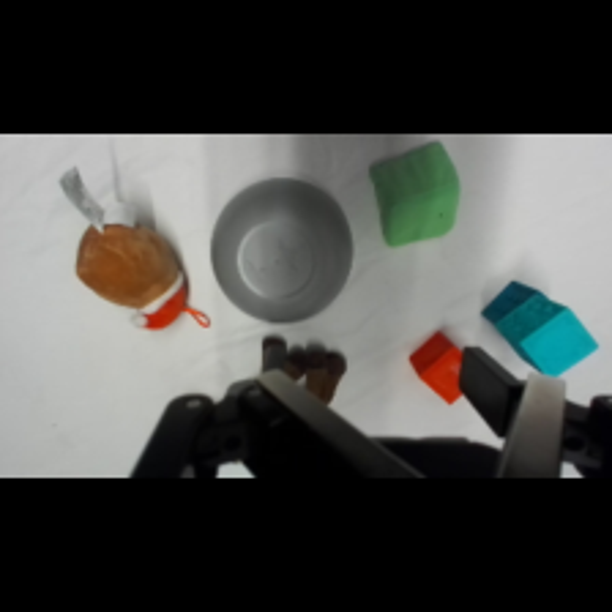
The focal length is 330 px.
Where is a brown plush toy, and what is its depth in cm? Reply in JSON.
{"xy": [304, 367], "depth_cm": 43.7}
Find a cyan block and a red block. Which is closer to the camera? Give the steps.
Cyan block: at (539, 326), depth: about 35.6 cm
Red block: at (441, 367), depth: about 40.2 cm
Comparison: 35.6 < 40.2
Closer: cyan block
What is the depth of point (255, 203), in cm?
35.7
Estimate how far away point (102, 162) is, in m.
0.390
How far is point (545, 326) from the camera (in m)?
0.354
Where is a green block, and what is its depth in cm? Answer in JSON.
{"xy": [413, 195], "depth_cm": 35.8}
